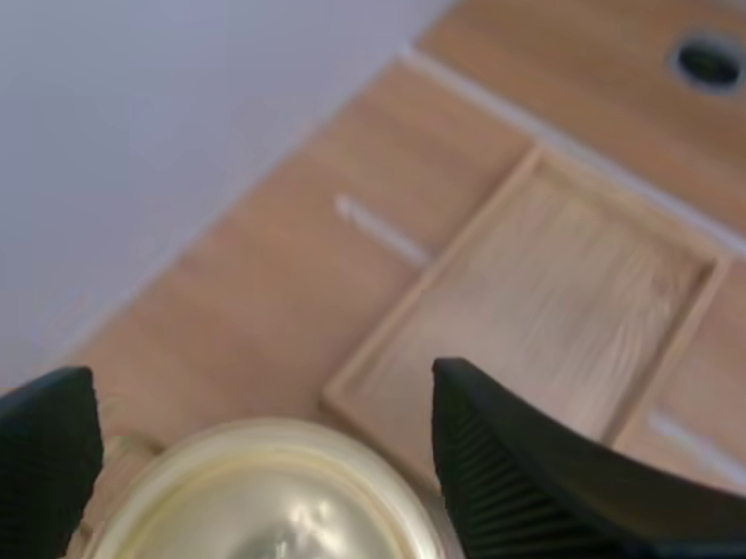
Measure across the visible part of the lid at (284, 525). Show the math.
Actual size ≈ 14.8 cm
Edges: (107, 525), (430, 525)
Size in the image = 430 - 107 = 323 px
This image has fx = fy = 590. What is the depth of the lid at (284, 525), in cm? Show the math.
Distance from the camera = focal length * actual size / size in the image = 590 * 14.8 / 323 = 27.0 cm
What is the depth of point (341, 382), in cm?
35.8
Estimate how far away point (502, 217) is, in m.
0.436
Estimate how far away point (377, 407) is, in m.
0.366
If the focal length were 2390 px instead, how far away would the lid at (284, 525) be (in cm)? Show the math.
Distance from the camera = focal length * actual size / size in the image = 2390 * 14.8 / 323 = 109.5 cm
